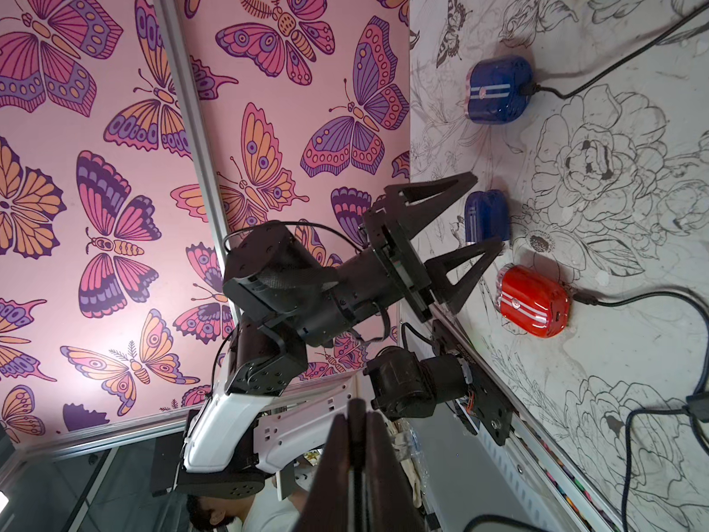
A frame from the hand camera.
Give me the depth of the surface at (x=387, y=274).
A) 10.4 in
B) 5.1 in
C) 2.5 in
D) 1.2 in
A
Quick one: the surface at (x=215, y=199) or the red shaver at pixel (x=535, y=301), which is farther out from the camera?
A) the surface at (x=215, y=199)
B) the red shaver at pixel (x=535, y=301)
A
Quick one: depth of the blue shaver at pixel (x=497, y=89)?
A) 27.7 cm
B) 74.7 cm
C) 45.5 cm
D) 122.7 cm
A
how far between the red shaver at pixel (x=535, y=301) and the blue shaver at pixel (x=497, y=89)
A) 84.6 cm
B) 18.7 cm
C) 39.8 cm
B
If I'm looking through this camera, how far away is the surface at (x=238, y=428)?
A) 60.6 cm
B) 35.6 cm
B
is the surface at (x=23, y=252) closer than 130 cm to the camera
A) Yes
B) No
A
